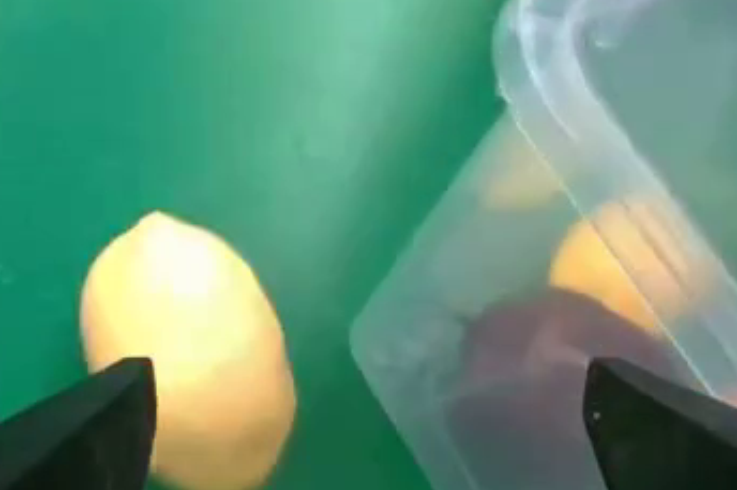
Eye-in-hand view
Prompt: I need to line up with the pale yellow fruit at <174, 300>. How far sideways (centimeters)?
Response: About 4.8 cm to the left.

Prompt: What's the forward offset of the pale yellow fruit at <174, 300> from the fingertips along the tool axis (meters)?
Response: Something like 0.074 m.

